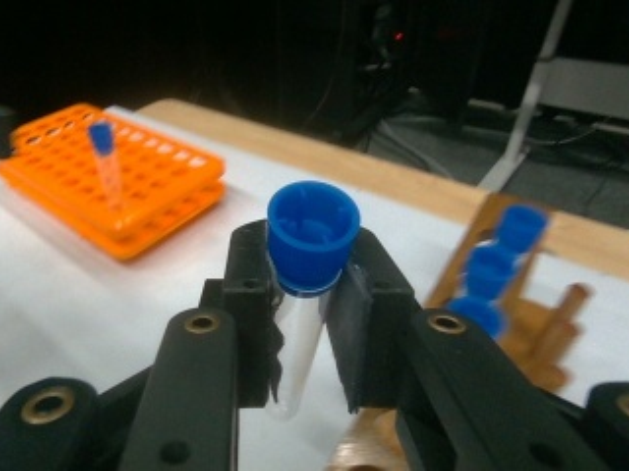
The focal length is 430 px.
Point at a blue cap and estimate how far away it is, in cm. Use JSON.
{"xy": [313, 210], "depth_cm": 8.4}
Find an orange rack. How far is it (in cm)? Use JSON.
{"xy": [171, 171], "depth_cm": 37.1}
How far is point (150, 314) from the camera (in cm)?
30.8
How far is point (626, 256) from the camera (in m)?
0.350
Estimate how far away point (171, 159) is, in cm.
38.6
